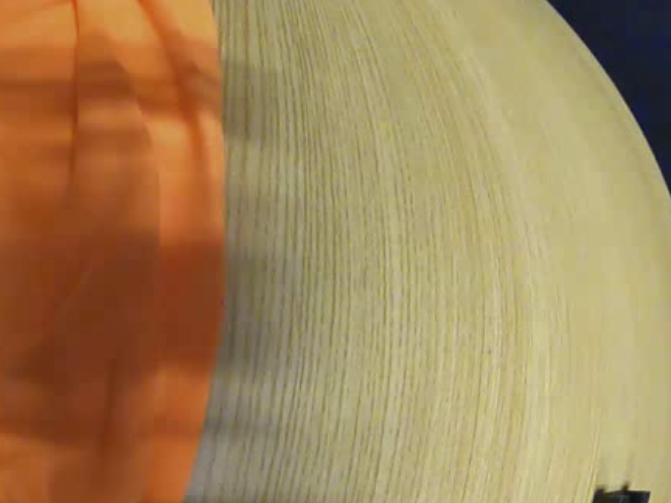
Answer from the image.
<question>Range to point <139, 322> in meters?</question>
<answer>0.125</answer>
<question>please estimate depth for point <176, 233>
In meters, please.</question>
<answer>0.145</answer>
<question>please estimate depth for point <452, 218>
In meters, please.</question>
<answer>0.220</answer>
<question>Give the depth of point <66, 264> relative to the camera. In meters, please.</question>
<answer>0.122</answer>
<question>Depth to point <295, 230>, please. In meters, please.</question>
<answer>0.175</answer>
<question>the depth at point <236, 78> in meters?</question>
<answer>0.189</answer>
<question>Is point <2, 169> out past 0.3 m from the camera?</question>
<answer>Nope</answer>
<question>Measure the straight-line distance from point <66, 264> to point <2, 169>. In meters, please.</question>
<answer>0.041</answer>
